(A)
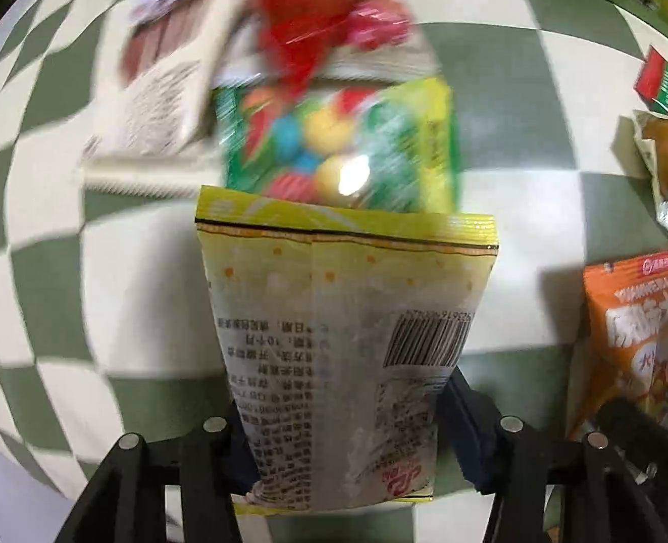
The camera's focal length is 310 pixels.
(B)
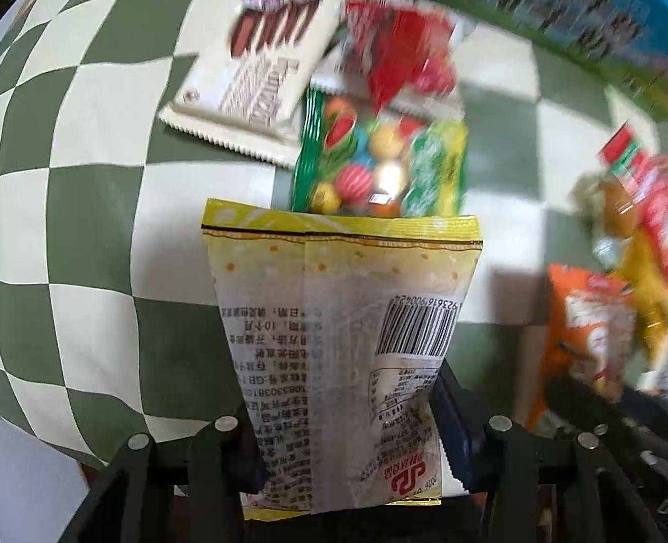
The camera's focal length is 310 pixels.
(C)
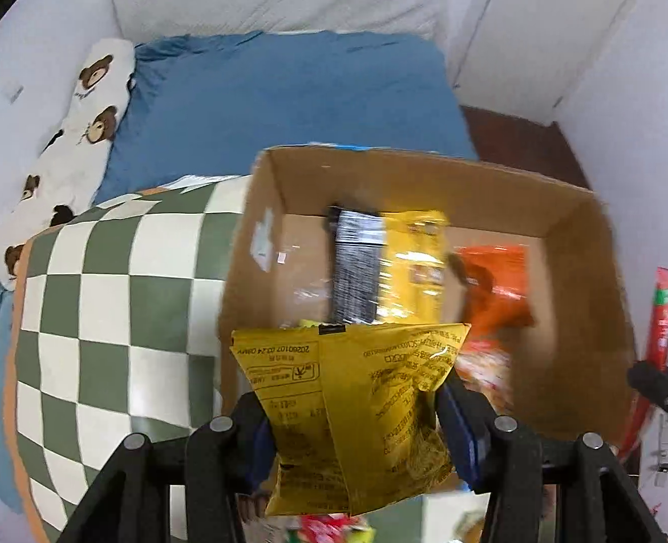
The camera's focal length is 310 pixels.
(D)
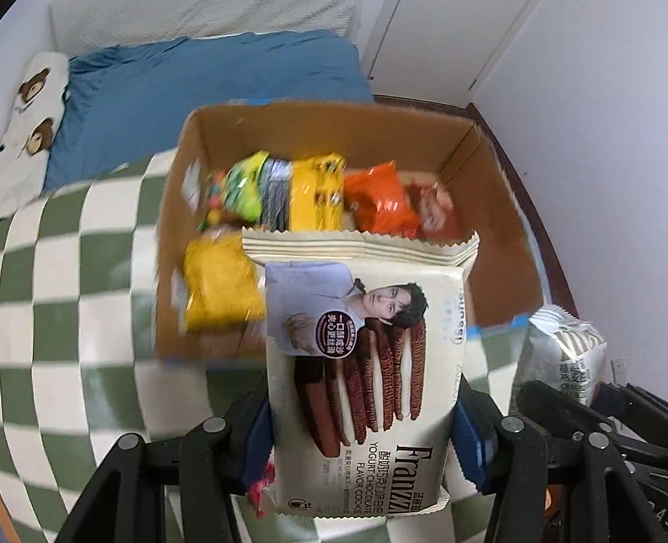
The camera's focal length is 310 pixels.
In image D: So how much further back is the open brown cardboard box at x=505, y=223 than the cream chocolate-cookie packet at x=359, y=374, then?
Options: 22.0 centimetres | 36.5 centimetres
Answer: 22.0 centimetres
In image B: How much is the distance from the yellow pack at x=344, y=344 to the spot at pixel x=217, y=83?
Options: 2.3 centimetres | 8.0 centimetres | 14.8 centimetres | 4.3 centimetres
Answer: 14.8 centimetres
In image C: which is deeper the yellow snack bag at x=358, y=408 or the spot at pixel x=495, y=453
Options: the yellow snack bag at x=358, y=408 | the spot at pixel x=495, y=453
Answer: the yellow snack bag at x=358, y=408
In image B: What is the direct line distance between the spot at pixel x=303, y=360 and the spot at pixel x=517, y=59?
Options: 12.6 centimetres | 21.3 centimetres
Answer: 21.3 centimetres
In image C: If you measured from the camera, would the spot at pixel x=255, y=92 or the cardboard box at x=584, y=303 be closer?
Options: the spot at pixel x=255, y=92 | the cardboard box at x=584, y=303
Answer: the cardboard box at x=584, y=303
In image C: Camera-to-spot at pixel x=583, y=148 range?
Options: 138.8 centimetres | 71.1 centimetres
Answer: 138.8 centimetres
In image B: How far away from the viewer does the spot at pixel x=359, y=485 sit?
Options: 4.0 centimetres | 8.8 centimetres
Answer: 8.8 centimetres
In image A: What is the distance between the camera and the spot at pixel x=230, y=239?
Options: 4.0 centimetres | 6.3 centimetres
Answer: 6.3 centimetres
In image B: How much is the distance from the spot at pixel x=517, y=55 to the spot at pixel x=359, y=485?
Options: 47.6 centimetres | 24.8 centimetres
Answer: 24.8 centimetres
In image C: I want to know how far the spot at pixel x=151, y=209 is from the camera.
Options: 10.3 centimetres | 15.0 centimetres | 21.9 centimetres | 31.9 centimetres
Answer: 31.9 centimetres
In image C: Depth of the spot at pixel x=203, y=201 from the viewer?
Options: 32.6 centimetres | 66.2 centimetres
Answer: 32.6 centimetres
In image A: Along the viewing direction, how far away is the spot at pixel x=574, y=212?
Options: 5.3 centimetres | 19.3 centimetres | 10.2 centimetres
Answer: 10.2 centimetres
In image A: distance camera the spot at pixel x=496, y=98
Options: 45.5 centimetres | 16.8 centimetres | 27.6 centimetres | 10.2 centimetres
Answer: 10.2 centimetres
